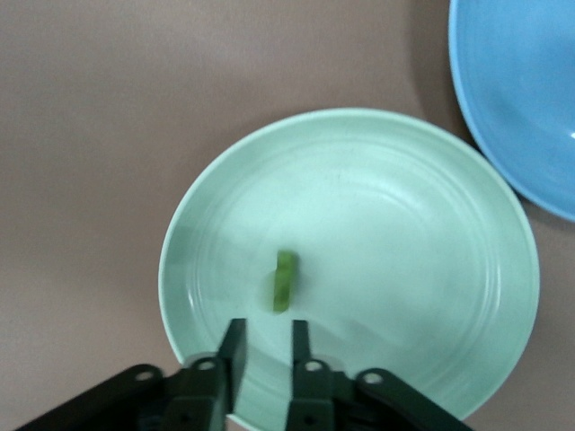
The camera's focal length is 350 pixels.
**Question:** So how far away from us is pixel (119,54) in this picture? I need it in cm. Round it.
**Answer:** Approx. 19 centimetres

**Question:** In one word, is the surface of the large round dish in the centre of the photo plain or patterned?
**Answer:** Plain

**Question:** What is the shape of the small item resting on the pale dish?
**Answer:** It is a short, narrow, roughly rectangular piece.

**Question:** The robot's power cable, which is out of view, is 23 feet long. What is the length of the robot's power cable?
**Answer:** 23 feet

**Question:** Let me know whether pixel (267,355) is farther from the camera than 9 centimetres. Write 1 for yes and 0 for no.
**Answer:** 1

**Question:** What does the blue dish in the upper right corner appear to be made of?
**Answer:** Plastic or glazed ceramic

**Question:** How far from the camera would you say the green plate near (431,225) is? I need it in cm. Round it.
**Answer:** Approx. 19 centimetres

